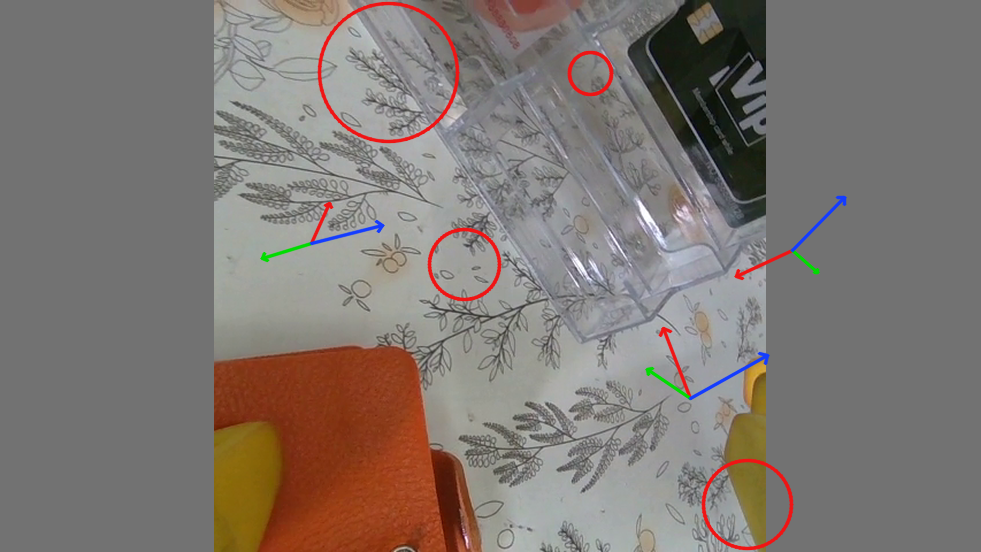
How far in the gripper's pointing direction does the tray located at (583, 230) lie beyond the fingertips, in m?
0.123 m
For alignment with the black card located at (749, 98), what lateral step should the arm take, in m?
right 0.092 m
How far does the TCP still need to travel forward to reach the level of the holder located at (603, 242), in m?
0.127 m
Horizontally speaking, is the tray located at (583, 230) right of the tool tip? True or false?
true
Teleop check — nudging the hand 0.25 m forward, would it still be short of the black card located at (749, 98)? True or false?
false
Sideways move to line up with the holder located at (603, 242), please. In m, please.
right 0.049 m
